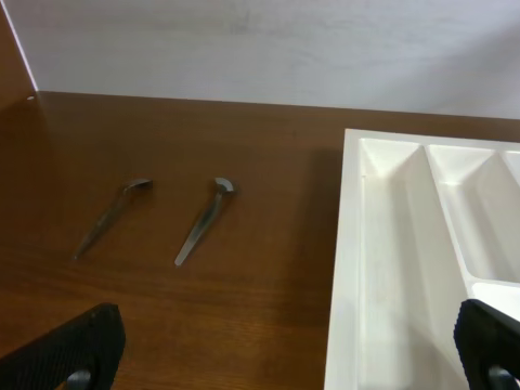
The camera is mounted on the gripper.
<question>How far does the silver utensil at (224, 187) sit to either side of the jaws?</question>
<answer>8.0cm to the left.</answer>
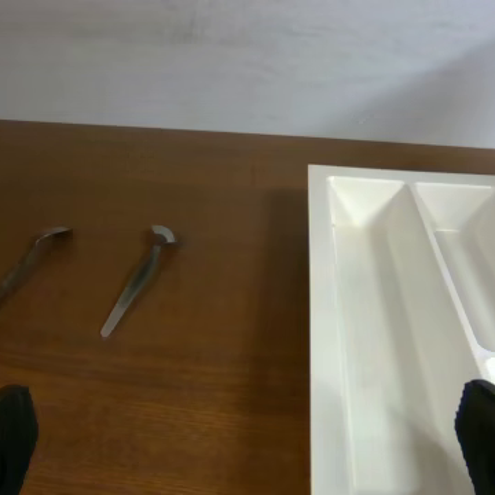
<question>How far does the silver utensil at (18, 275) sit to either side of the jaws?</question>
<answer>19.3cm to the left.</answer>
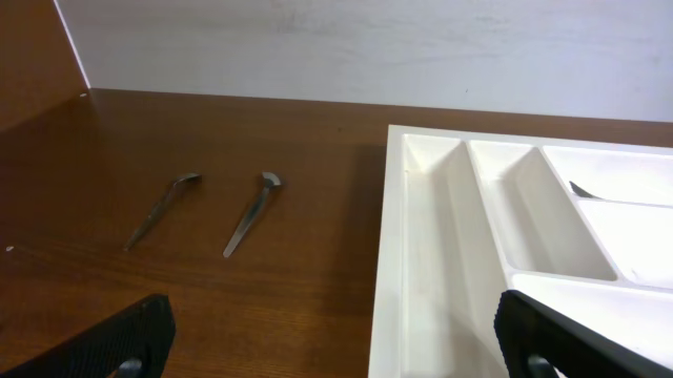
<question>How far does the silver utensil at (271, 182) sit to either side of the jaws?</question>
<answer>8.0cm to the left.</answer>
